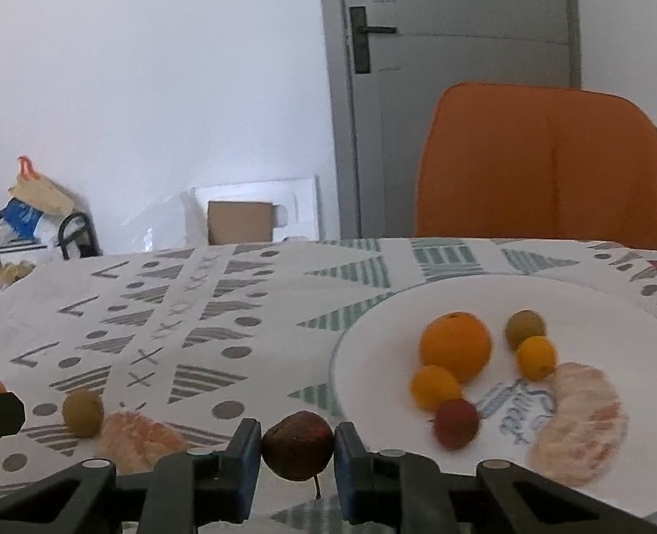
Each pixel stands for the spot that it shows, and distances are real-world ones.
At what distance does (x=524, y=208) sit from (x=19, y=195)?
1788 millimetres

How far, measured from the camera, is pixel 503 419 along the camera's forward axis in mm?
231

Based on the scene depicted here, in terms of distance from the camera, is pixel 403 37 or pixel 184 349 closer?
pixel 184 349

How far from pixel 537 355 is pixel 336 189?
147.1 centimetres

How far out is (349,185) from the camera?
1.67 m

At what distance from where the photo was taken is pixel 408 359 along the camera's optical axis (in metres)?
0.26

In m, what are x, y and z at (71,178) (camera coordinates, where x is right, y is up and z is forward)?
(-1.028, 0.381, 1.730)

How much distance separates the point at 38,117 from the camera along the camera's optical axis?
1.64 meters

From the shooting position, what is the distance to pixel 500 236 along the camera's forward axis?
0.67 meters

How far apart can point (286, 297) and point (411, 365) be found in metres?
0.14

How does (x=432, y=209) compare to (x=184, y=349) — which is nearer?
(x=184, y=349)

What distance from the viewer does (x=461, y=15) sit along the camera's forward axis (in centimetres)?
140.9

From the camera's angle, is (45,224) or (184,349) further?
(45,224)

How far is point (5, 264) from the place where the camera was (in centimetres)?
178.4

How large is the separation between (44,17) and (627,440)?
209.6 centimetres

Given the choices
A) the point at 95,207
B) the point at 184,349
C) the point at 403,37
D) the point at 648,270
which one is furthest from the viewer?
the point at 95,207

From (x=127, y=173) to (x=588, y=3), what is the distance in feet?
5.80

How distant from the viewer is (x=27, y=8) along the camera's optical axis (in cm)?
145.5

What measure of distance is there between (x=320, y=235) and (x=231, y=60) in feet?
2.30

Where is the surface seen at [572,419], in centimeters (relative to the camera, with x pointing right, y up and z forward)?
(11.9, -7.1, 20.4)

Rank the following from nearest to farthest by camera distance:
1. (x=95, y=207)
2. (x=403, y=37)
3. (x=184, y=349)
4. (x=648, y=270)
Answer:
(x=184, y=349) → (x=648, y=270) → (x=403, y=37) → (x=95, y=207)

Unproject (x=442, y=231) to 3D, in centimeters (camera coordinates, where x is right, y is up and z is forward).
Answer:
(15.5, 4.9, 64.5)

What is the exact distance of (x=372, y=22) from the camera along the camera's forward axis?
1.45 m
